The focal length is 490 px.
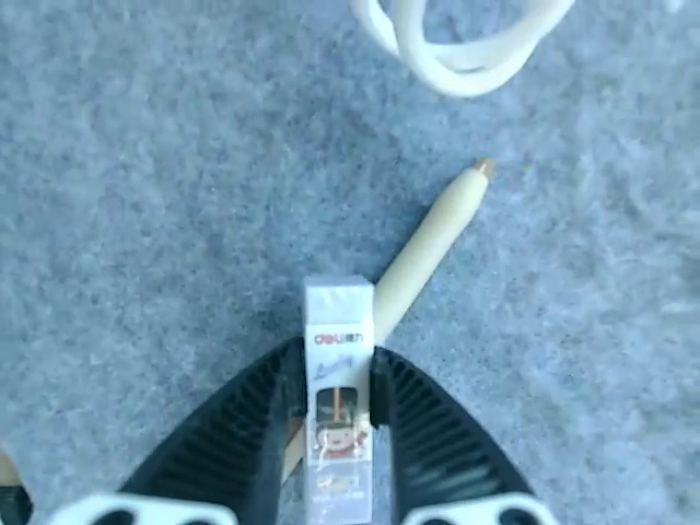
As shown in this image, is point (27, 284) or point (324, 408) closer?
point (324, 408)

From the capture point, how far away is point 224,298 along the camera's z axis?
0.464 ft

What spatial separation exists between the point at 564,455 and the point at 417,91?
11.3cm

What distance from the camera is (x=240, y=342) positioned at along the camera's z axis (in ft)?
0.46

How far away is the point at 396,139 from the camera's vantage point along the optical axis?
5.64 inches

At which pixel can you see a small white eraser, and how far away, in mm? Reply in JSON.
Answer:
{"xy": [338, 321], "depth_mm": 115}

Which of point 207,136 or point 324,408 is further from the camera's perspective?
point 207,136

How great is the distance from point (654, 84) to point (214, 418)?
0.15m

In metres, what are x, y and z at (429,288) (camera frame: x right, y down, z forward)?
(0.019, 0.007, 0.142)

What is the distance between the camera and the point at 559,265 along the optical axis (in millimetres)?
143

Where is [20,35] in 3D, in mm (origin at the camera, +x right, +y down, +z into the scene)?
(-101, -67, 144)

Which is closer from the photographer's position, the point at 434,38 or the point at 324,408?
the point at 324,408

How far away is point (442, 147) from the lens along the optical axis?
0.470ft

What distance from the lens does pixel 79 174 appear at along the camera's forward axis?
0.468ft

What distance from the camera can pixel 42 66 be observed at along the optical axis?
0.14m

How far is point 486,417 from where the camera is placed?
0.14 m

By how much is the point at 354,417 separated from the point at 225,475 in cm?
4.2

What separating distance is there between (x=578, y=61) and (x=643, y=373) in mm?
93
